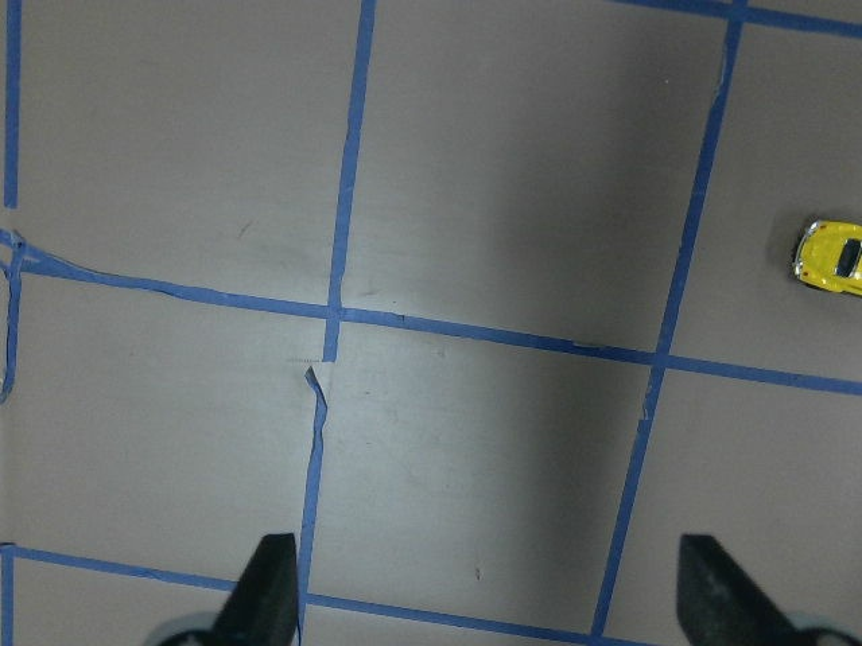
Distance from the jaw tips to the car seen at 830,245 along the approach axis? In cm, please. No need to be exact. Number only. 26
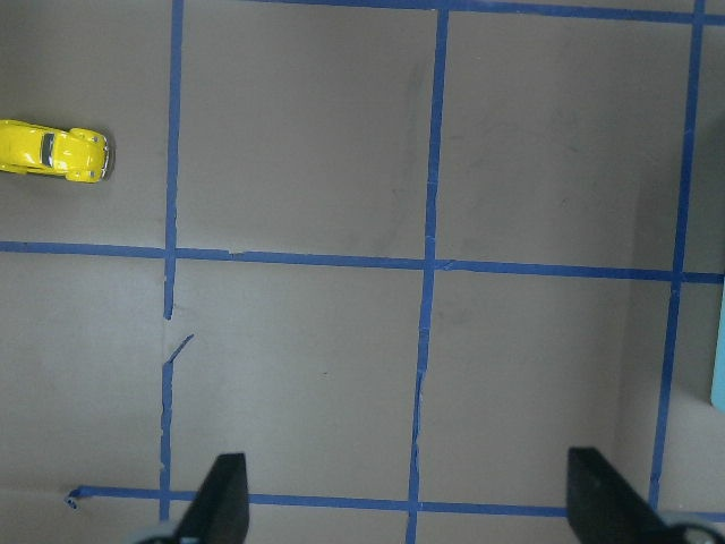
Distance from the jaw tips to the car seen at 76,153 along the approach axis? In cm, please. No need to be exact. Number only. 32
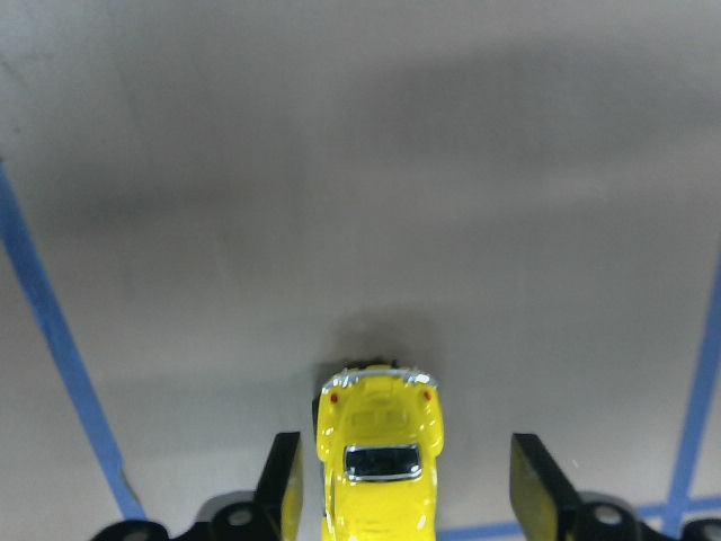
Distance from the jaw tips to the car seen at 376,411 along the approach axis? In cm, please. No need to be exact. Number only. 2
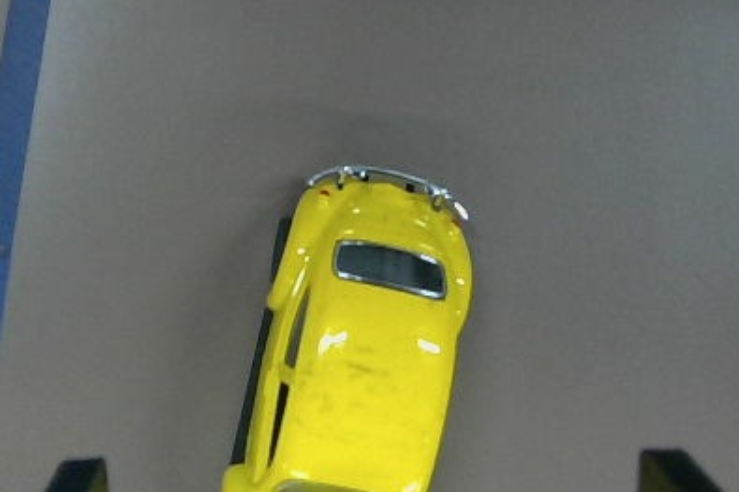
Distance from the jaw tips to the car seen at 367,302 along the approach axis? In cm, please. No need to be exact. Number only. 3
